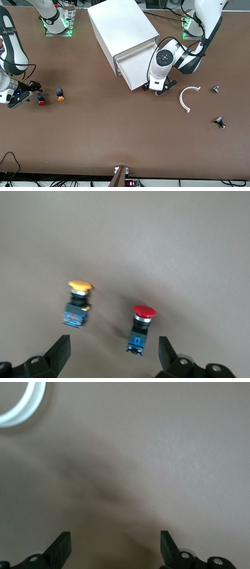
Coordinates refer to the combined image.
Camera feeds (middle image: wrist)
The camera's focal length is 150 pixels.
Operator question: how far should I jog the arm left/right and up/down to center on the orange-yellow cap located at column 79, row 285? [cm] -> 6.8 to the left; 4.7 up
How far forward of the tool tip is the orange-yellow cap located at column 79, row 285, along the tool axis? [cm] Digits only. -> 10.5
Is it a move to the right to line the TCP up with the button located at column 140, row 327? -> Yes
